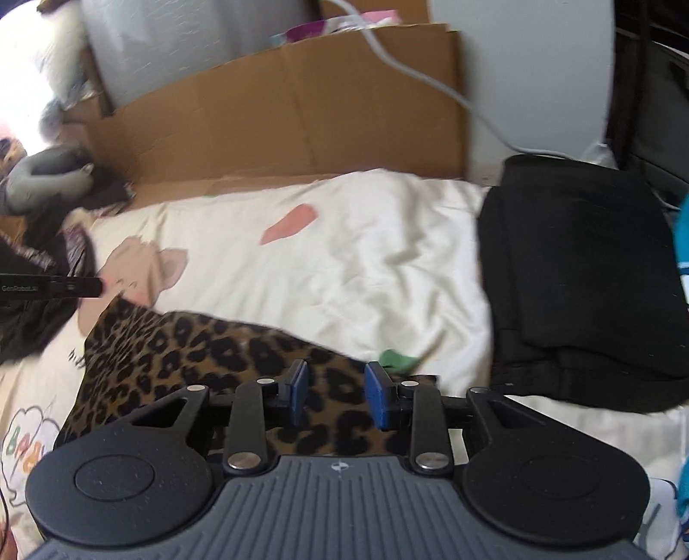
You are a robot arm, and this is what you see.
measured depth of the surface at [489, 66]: 28.0 cm.
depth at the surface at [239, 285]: 31.5 cm.
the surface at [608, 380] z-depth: 16.4 cm.
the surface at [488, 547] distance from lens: 3.4 cm.
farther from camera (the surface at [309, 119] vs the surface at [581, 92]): The surface at [309, 119].
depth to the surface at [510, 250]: 25.7 cm.
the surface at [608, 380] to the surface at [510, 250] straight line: 14.2 cm.
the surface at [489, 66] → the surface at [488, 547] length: 42.2 cm.
